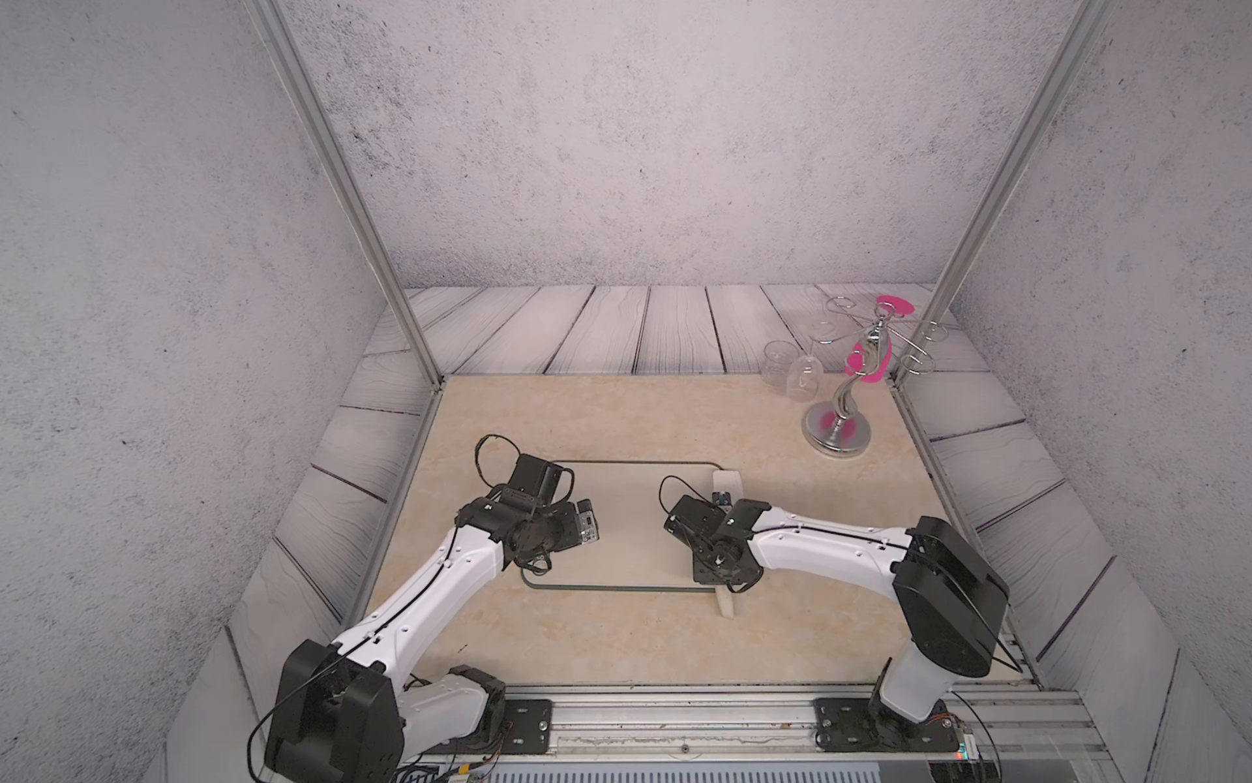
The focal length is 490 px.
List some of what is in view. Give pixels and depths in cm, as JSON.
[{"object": "chrome pink glass holder stand", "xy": [829, 429], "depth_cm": 111.8}, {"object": "clear wine glass", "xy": [804, 374], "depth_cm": 103.2}, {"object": "clear drinking glass", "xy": [776, 354], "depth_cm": 121.9}]
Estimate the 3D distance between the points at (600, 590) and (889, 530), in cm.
53.8
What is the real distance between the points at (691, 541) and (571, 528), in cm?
18.2
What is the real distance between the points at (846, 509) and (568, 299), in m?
0.748
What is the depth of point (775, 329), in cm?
117.2
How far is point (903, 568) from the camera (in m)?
0.467
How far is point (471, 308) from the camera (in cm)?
112.5
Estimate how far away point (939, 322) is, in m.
1.115
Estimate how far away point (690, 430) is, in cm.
112.9
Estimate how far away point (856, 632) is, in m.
0.839
